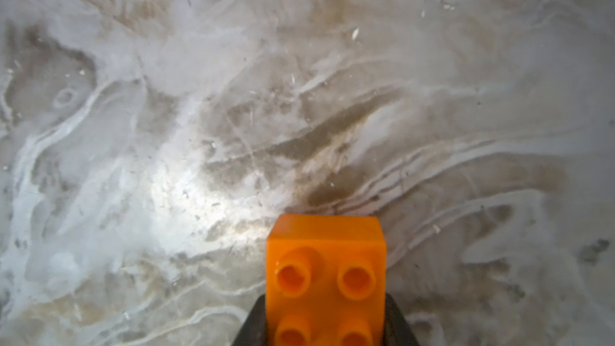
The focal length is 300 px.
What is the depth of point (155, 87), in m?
0.097
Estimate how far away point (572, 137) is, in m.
0.088
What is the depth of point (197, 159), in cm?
9.8
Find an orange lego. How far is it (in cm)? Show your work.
Location: (327, 253)
Opposite edges: (266, 311), (384, 312)
Apparent size = √((384 - 266)² + (312 - 311)²) = 118 px
True size ≈ 3.1 cm
Depth = focal length · true size / apparent size = 300 · 3.1 / 118 = 7.9 cm
